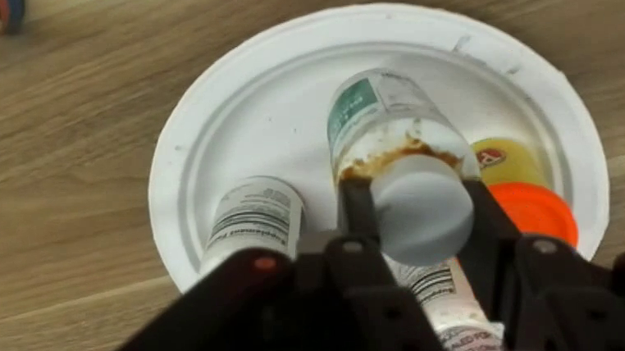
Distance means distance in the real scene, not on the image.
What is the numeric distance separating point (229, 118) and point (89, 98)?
0.070 metres

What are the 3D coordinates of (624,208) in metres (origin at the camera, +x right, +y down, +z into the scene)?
(0.159, 0.017, 0.310)

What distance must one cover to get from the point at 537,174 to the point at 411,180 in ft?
0.455

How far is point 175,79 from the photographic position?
0.282 metres

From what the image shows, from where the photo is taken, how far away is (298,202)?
0.999ft

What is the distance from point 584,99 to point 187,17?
0.187 m

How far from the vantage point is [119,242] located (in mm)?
331

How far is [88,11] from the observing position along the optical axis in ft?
0.877

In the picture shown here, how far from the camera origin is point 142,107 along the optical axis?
0.290m

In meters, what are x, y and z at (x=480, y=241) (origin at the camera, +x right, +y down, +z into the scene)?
(0.041, 0.016, 0.149)

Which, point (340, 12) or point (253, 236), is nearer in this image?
point (340, 12)

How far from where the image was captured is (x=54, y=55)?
10.95 inches

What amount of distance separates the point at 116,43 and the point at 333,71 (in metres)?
0.101

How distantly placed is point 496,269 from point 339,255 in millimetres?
39

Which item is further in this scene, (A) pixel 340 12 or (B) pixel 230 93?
(B) pixel 230 93

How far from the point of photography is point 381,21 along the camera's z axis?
24.3 cm

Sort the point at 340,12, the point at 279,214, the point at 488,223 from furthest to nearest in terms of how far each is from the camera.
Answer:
the point at 279,214 → the point at 340,12 → the point at 488,223

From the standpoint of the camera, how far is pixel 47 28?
272 millimetres

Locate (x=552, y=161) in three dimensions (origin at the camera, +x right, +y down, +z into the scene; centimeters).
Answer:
(11.2, -0.7, 28.3)

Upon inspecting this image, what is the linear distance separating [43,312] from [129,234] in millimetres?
82

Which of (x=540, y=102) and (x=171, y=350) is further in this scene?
(x=540, y=102)

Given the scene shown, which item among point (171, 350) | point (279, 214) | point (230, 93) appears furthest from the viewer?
point (279, 214)

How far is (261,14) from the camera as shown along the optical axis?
0.266 m
